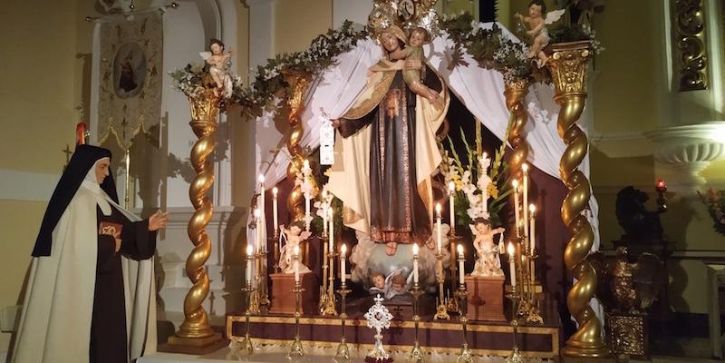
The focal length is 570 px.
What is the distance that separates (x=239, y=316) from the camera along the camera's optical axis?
13.2 ft

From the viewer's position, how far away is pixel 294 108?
4.53 m

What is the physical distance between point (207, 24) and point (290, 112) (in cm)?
141

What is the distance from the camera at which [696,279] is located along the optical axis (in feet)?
18.7

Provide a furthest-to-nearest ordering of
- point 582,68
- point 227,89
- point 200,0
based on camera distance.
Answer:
point 200,0 > point 227,89 > point 582,68

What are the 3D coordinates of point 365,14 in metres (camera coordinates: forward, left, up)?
(5.00, -0.03, 1.46)

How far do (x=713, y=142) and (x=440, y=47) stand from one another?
3245 millimetres

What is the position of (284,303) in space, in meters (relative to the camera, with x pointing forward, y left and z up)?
(4.04, 0.55, -0.86)

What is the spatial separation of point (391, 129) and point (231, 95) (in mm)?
1237

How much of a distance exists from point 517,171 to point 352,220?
125 centimetres

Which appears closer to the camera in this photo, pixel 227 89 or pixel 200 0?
pixel 227 89

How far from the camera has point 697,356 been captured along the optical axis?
15.1ft

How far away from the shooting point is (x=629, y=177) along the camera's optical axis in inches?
243

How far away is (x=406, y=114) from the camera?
420 centimetres

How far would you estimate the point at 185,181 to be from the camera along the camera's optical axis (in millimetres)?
5082

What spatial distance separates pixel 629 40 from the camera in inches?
253

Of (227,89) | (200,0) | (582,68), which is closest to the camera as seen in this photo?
(582,68)

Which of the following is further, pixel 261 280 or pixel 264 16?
pixel 264 16

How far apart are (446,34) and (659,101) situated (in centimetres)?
316

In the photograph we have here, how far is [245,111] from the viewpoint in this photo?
4586 millimetres

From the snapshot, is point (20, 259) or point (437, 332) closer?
point (437, 332)

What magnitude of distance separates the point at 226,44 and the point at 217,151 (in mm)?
983

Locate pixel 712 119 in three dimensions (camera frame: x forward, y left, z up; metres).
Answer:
(5.87, -3.60, 0.64)
